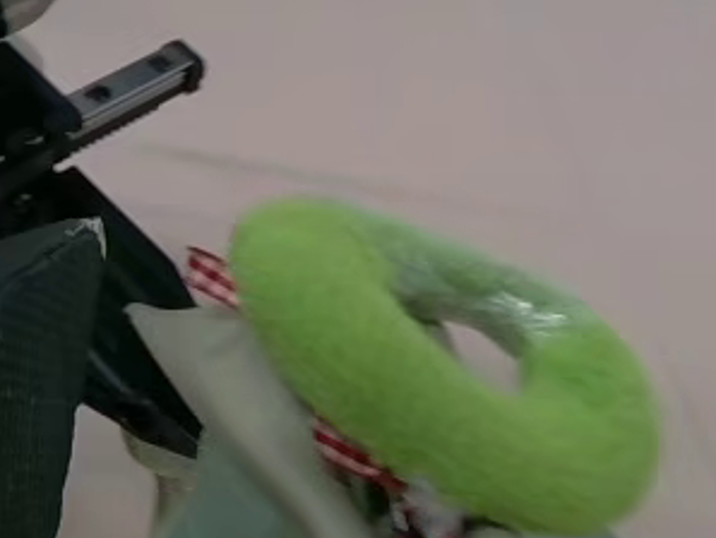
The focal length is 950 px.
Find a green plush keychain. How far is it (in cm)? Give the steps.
Position in the image: (342, 284)
Endpoints: (231, 260), (653, 471)
Apparent span = sqrt((653 - 231)^2 + (471 - 260)^2) = 472 px
True span: about 7.5 cm
Depth = focal length * true span / apparent span = 950 * 7.5 / 472 = 15.1 cm
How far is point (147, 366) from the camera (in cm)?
19.3
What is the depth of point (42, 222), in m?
0.210
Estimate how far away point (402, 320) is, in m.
0.151
